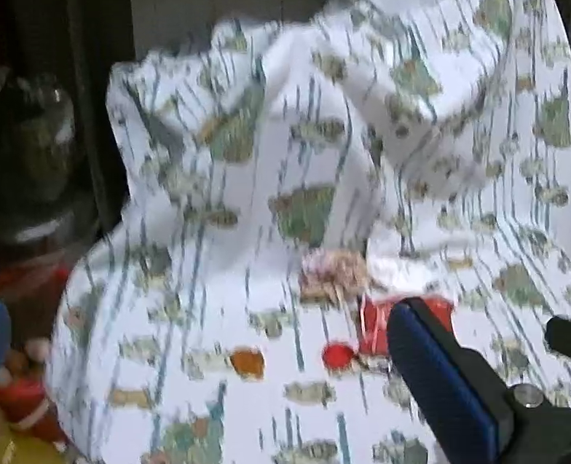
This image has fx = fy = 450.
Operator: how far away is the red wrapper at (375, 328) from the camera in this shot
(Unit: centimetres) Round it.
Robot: The depth is 41 cm.
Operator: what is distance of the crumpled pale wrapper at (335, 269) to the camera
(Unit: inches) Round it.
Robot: Close to 18 in.
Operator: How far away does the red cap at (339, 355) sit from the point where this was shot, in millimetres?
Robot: Roughly 420 mm from the viewpoint.
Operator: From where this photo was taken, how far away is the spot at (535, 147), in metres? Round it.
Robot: Close to 0.56 m.
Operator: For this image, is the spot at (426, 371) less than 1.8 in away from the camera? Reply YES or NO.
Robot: NO
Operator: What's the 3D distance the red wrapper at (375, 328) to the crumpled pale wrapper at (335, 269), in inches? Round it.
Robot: It's about 3 in.
